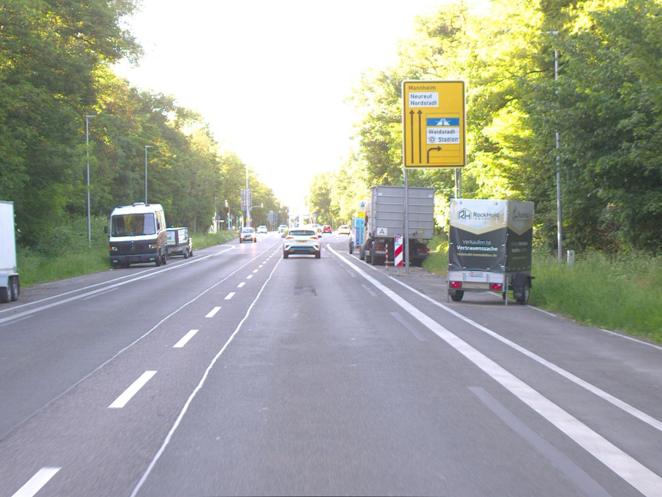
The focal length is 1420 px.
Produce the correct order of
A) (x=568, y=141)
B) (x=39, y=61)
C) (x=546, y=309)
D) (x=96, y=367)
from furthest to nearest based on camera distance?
(x=39, y=61) → (x=568, y=141) → (x=546, y=309) → (x=96, y=367)

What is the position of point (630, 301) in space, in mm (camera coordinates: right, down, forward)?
(5266, 918, 25004)

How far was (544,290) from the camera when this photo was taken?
30800 mm

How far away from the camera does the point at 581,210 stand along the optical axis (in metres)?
51.0

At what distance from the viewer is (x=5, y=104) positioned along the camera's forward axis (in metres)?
56.4

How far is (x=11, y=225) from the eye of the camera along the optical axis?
104 feet

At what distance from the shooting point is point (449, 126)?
47.1 m

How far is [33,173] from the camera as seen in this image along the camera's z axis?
57.6 metres

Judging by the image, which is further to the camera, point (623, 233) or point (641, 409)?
point (623, 233)

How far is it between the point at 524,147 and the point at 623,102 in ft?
74.2

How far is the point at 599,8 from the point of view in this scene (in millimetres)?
53236

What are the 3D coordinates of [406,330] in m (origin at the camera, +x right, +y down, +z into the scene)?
(1.15, 1.24, 21.65)

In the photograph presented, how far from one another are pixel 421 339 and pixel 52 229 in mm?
56233

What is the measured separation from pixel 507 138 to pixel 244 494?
58635 millimetres

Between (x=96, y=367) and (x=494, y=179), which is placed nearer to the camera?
(x=96, y=367)

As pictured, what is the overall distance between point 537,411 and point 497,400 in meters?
0.77

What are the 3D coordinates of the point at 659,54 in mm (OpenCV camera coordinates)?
(9584, -5610, 41412)

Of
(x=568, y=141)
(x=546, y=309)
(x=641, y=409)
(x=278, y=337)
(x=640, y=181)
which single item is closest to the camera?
(x=641, y=409)

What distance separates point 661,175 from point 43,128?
32.4 m

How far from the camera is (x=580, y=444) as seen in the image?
10310 mm

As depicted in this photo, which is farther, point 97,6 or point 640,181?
point 97,6

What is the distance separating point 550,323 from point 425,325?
2631 mm

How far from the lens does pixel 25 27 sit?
5967 centimetres
